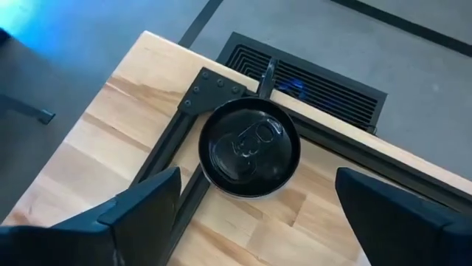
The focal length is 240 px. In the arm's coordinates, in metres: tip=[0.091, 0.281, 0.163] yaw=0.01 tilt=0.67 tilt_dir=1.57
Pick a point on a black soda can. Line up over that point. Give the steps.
Black soda can: pixel (249, 148)
Where the gripper would land: (257, 180)
Offset right in the image ≈ -0.004 m
Offset up in the image ≈ 0.017 m
Image right, in the arm's axes = (cos(yaw), sin(yaw)) = (cos(0.01), sin(0.01)) = (1.000, 0.010)
Image up, in the arm's axes = (-sin(yaw), cos(yaw)) = (-0.010, 1.000)
Move = offset right × image right + offset up × image up = -0.004 × (1.000, 0.010) + 0.017 × (-0.010, 1.000) = (-0.004, 0.017) m
Target = tip + move = (0.091, 0.281) + (-0.004, 0.017) = (0.087, 0.298) m
Length of the move = √((-0.004)² + 0.017²) = 0.017 m
Lined up before the move (within 0.02 m)? 0.017 < 0.02, so yes
